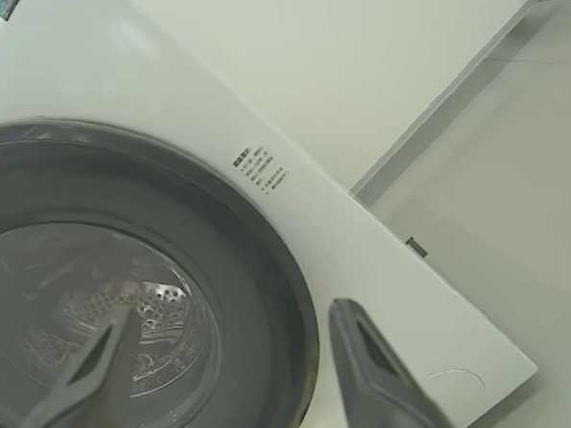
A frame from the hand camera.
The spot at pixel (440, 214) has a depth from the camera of 97 centimeters.
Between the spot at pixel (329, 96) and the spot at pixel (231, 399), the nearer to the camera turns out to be the spot at pixel (231, 399).
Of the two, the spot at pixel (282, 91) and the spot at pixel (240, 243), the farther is the spot at pixel (282, 91).
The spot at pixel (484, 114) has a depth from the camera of 108 centimeters.
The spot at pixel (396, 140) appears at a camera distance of 112 centimeters.
